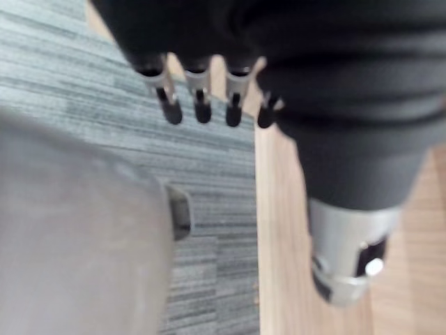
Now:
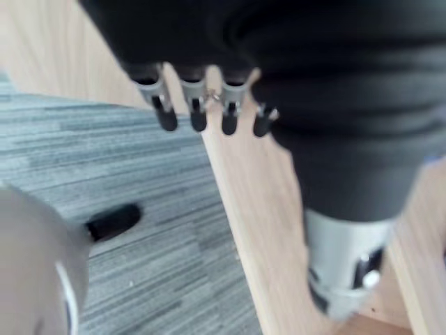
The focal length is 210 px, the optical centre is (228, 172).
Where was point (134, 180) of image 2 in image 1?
[170, 166]
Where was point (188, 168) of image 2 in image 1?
[230, 173]
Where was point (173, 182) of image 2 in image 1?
[211, 183]
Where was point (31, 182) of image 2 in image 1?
[60, 129]
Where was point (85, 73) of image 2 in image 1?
hidden
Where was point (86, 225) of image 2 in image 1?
hidden
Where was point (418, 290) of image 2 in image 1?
out of view
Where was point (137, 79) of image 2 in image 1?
on the gripper
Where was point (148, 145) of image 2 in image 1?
[196, 134]
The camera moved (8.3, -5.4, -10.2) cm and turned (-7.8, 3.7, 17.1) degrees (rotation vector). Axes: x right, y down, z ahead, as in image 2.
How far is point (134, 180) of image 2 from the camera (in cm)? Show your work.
Match in image 1: (170, 166)
Lens distortion: small
Corrected for the turn = (170, 166) rotated by (7.8, -3.7, -17.1) degrees = (151, 157)
Disparity in y = 157 - 180 = -23 px
Pixels from centre = 157 - 172 = -15 px
Depth = (focal length * move down - pixels from centre * move ahead) / disparity = (210 * (-5.4) - (-15) * (-10.2)) / (-23) = (-1134 - 153) / (-23) = -1287 / (-23) = 56.0 cm
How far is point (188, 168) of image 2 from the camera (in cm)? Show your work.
Match in image 1: (230, 173)
Lens distortion: small
Corrected for the turn = (230, 173) rotated by (7.8, -3.7, -17.1) degrees = (213, 146)
Disparity in x = 213 - 188 = 25 px
Pixels from centre = 213 - 228 = -15 px
Depth = (focal length * move right - pixels from centre * move ahead) / disparity = (210 * 8.3 - (-15) * (-10.2)) / 25 = (1743 - 153) / 25 = 1590 / 25 = 63.6 cm
